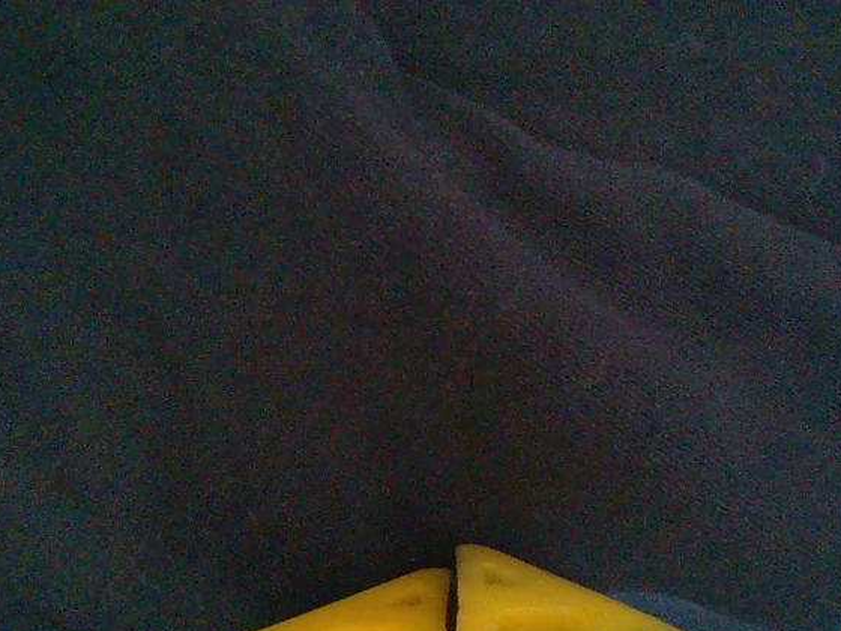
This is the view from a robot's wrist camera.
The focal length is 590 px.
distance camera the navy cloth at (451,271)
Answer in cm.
About 8.7 cm.
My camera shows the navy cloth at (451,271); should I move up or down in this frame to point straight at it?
Up.
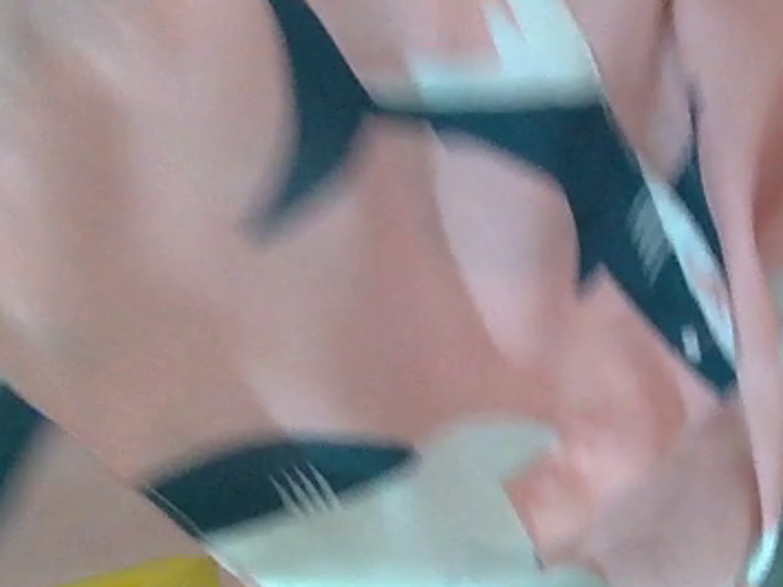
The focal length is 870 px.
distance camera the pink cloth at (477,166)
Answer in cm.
About 17.6 cm.
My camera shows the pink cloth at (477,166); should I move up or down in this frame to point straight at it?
Up.
